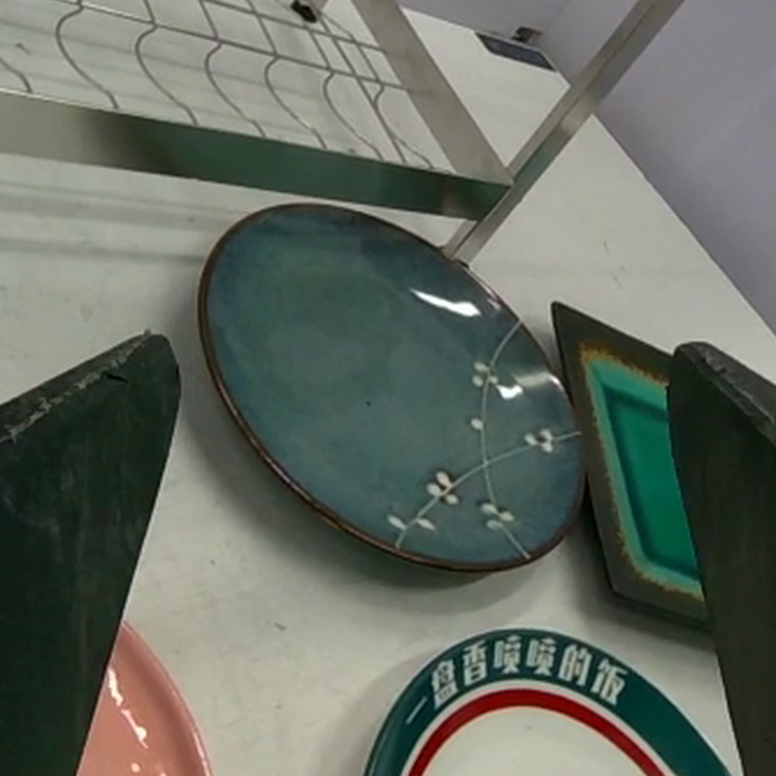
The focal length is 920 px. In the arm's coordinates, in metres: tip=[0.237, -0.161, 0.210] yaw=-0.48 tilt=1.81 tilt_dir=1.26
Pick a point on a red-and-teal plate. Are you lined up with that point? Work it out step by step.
Red-and-teal plate: at (521, 719)
Going straight down, the gripper lands: below the picture
Offset right in the picture ~ 0.166 m
Offset up in the picture ~ 0.077 m
Picture right, in the arm's axes = (cos(yaw), sin(yaw)) = (cos(-0.48), sin(-0.48)) = (0.887, -0.462)
Picture up, in the arm's axes = (-sin(yaw), cos(yaw)) = (0.462, 0.887)
Move = offset right * picture right + offset up * picture up = 0.166 * (0.887, -0.462) + 0.077 * (0.462, 0.887) = (0.183, -0.008) m
New position = tip + move = (0.237, -0.161) + (0.183, -0.008) = (0.420, -0.169) m
Distance to move = sqrt(0.183**2 + (-0.008)**2) = 0.183 m
Lined up (within 0.02 m)? 0.183 >= 0.02, so no
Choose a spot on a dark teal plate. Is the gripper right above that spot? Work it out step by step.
Dark teal plate: at (377, 375)
Going straight down, the gripper lands: below the picture
Offset right in the picture ~ 0.087 m
Offset up in the picture ~ 0.223 m
Picture right, in the arm's axes = (cos(yaw), sin(yaw)) = (cos(-0.48), sin(-0.48)) = (0.887, -0.462)
Picture up, in the arm's axes = (-sin(yaw), cos(yaw)) = (0.462, 0.887)
Move = offset right * picture right + offset up * picture up = 0.087 * (0.887, -0.462) + 0.223 * (0.462, 0.887) = (0.180, 0.158) m
New position = tip + move = (0.237, -0.161) + (0.180, 0.158) = (0.417, -0.003) m
Distance to move = sqrt(0.180**2 + 0.158**2) = 0.240 m
Lined up (within 0.02 m)? 0.240 >= 0.02, so no
